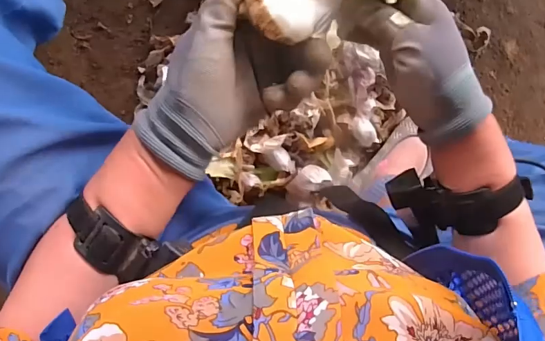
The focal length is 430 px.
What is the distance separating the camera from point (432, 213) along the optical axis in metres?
0.329

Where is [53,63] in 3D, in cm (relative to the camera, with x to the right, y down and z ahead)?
(-34.3, -16.9, 58.4)

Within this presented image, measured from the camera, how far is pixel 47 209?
11.52 inches

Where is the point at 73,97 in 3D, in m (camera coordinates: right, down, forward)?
(-0.170, -0.064, 0.331)

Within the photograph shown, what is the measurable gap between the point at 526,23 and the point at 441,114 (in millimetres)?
499

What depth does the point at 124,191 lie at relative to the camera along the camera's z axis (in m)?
0.278

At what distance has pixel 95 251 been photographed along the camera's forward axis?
0.272m

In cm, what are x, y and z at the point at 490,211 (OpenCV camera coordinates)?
(16.0, 2.8, 28.3)

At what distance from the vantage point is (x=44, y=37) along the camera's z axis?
1.385 feet

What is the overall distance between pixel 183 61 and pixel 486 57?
54.8cm

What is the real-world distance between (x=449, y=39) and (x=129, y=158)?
0.236 metres

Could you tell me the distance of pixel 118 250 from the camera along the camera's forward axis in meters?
0.279

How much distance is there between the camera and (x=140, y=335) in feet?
0.541

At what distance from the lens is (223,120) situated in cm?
28.9

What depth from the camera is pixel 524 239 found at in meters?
0.285
